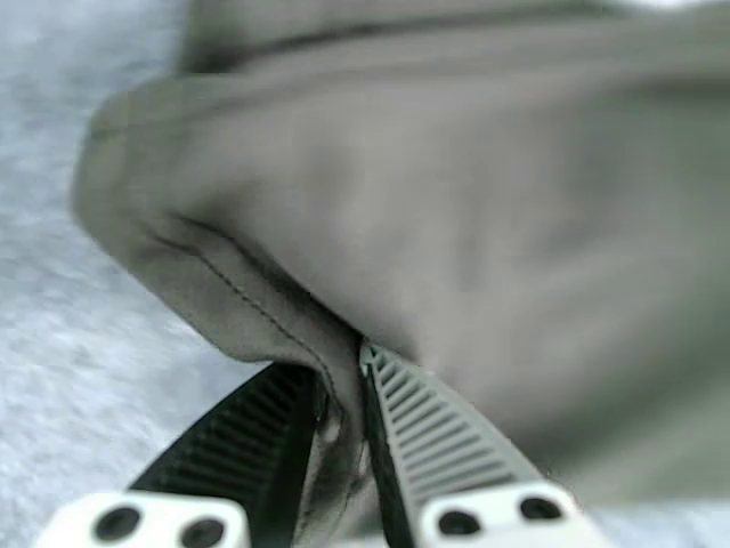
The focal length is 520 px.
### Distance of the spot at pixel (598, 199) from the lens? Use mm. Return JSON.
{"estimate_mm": 132}

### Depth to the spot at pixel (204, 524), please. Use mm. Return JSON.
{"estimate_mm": 69}

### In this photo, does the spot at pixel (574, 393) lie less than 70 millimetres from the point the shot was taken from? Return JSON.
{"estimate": false}

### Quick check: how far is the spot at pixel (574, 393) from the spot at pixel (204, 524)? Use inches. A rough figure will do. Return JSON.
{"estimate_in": 4}

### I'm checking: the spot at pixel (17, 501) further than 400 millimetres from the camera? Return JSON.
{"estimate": false}

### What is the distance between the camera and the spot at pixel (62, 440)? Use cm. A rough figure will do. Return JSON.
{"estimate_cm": 16}

